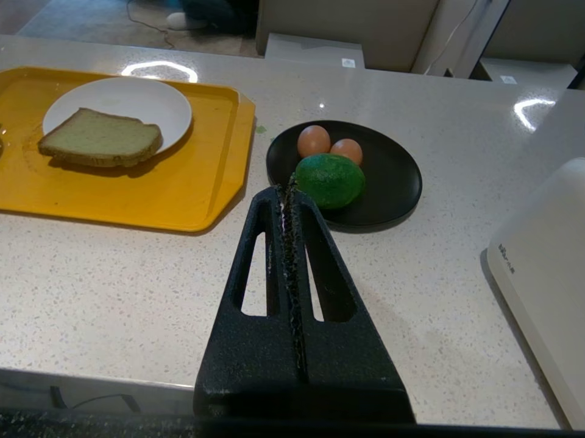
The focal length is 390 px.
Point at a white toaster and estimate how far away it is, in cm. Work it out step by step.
Pixel: (570, 267)
Edge pixels: (559, 168), (559, 404)
Size in pixels = 404 - 168 = 236 px
Real size ~ 20.8 cm
Distance = focal length * real size / size in pixels = 390 * 20.8 / 236 = 34.4 cm
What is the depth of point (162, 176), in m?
0.52
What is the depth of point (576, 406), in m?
0.32
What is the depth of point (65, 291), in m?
0.40
